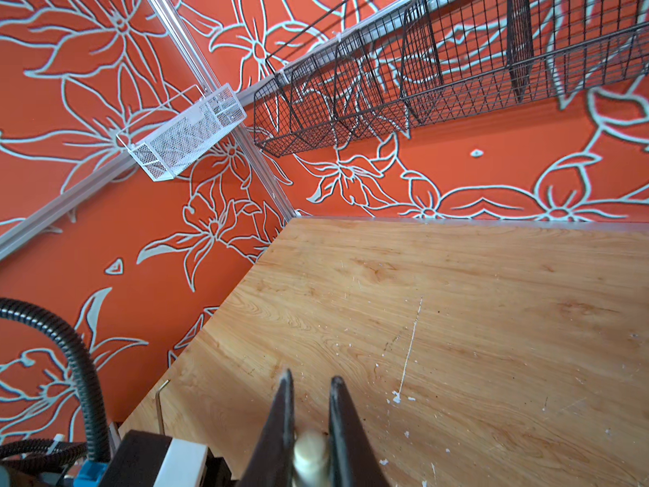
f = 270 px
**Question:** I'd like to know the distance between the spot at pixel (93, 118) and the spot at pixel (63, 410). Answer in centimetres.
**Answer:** The spot at pixel (63, 410) lies at a distance from the spot at pixel (93, 118) of about 61.4 cm.

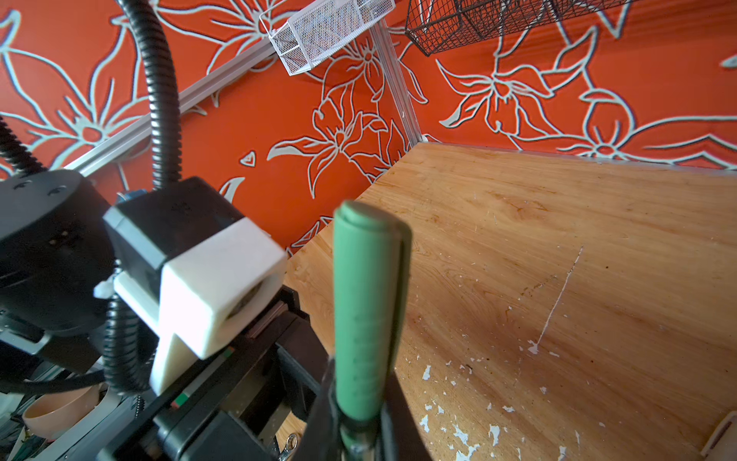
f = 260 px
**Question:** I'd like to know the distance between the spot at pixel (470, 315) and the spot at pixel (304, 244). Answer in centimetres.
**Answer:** The spot at pixel (304, 244) lies at a distance from the spot at pixel (470, 315) of about 53.2 cm.

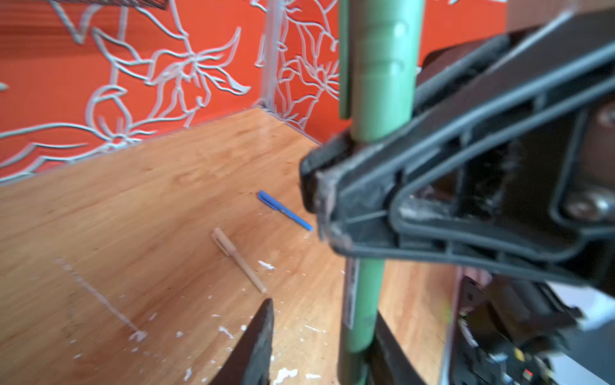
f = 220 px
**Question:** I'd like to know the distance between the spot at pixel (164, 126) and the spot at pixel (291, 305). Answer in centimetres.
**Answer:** The spot at pixel (291, 305) lies at a distance from the spot at pixel (164, 126) of about 53.1 cm.

